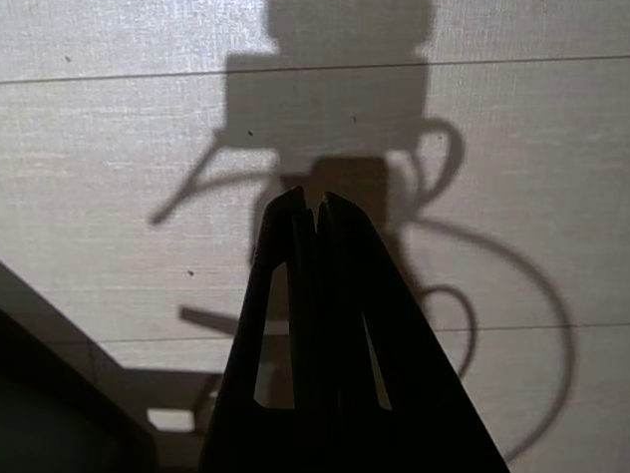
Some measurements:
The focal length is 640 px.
quick check: pixel (x=531, y=46) or pixel (x=92, y=398) closer to cam?
It's pixel (x=531, y=46).
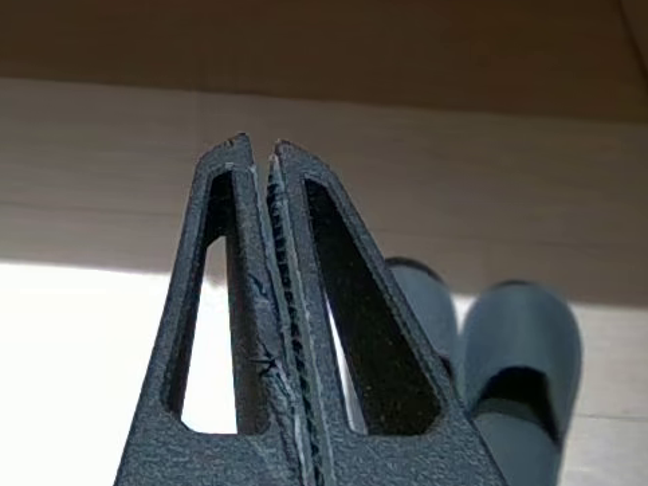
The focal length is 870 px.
quick check: pixel (x=570, y=133) or pixel (x=211, y=402) closer to cam?
It's pixel (x=211, y=402).
